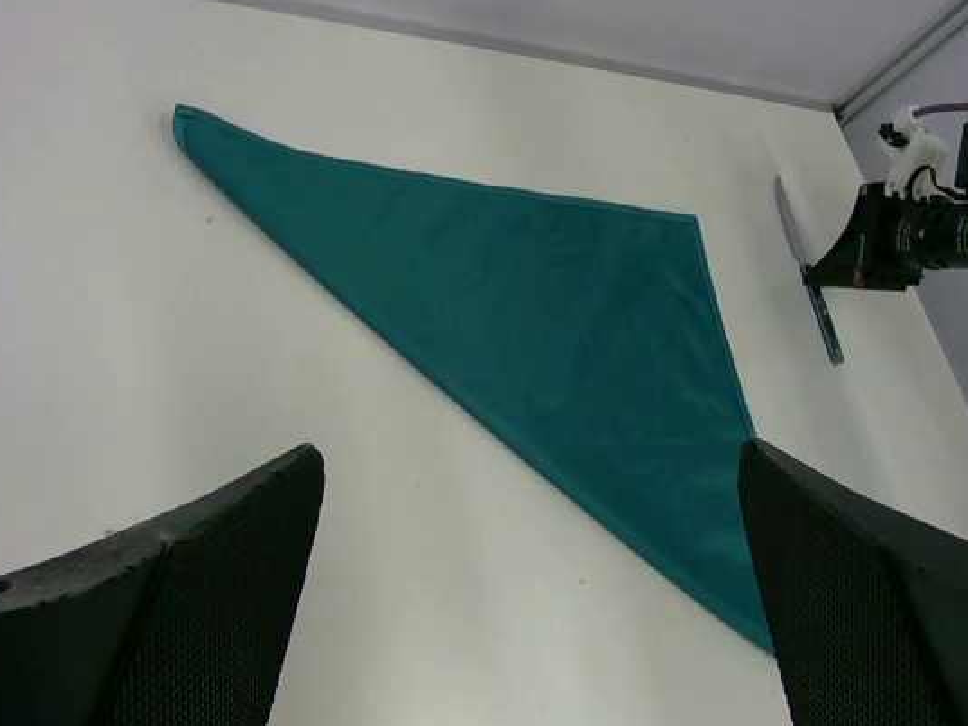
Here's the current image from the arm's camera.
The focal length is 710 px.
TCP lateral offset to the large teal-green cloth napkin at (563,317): Right 2.9 cm.
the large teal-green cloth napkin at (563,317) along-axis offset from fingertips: 31.9 cm.
